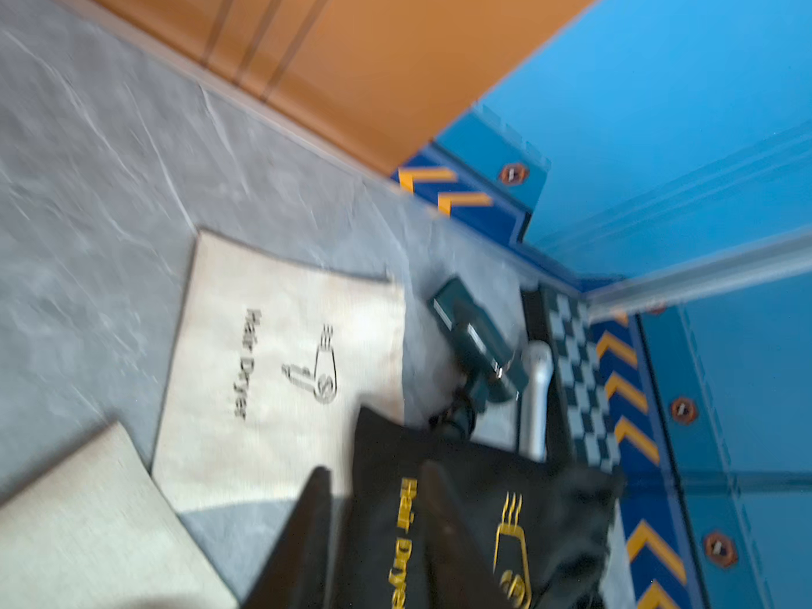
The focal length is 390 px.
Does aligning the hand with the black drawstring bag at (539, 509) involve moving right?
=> Yes
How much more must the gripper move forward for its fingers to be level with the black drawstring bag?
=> Around 126 millimetres
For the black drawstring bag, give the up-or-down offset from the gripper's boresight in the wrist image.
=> Down by 205 millimetres
